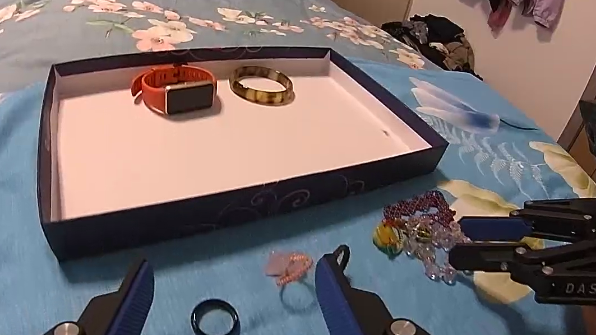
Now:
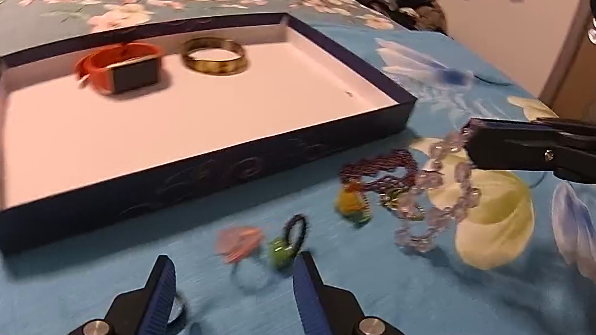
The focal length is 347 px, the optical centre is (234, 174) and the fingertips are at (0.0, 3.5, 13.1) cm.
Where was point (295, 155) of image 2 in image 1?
[339, 189]
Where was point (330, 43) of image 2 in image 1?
[370, 81]
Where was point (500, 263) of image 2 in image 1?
[512, 299]
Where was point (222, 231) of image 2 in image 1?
[272, 254]
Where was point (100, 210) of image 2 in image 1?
[159, 226]
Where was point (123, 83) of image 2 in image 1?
[178, 105]
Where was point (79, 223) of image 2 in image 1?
[140, 237]
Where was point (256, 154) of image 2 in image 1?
[306, 187]
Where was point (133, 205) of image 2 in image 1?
[192, 225]
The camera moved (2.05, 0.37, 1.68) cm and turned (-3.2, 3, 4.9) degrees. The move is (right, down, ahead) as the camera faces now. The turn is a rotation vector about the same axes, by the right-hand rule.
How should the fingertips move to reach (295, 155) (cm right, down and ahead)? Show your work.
Same point in image 1: (339, 189)
Lens distortion: too large to triangulate
Depth by eye ≈ 20.5 cm
Right of the camera = (x - centre x) · depth / focal length = (295 - 234) · 20.5 / 347 = 3.6 cm
Down from the camera = (y - centre y) · depth / focal length = (155 - 174) · 20.5 / 347 = -1.1 cm
Offset = (right, down, depth) - fingertips = (3.6, -1.1, 20.5) - (0.0, 3.5, 13.1) = (3.6, -4.6, 7.4) cm
Between the fingers? no
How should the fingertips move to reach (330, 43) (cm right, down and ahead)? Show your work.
Same point in image 1: (370, 81)
Lens distortion: too large to triangulate
Depth by eye ≈ 30.9 cm
Right of the camera ≈ 9.3 cm
Down from the camera ≈ -12.7 cm
Offset = (right, down, depth) - fingertips = (9.3, -12.7, 30.9) - (0.0, 3.5, 13.1) = (9.3, -16.2, 17.8) cm
Between the fingers? no
